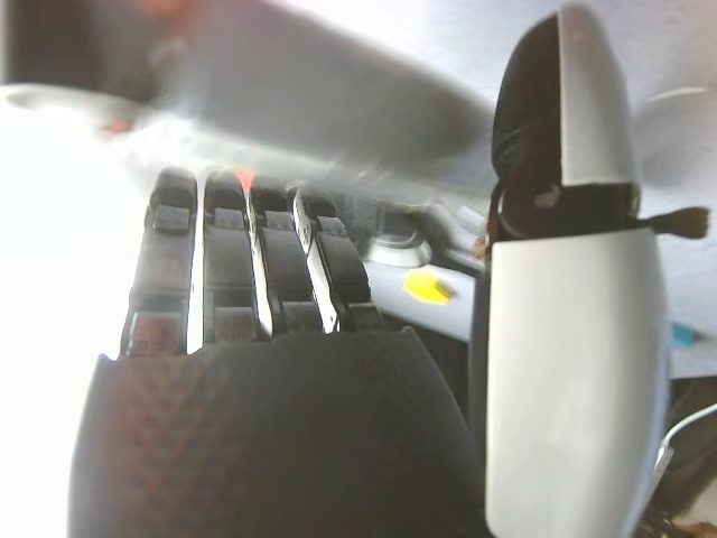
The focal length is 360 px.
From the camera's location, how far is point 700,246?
8.01 inches

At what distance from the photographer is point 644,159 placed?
167 mm

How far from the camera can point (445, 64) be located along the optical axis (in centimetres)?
16.3

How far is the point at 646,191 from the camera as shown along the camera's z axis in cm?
18.4
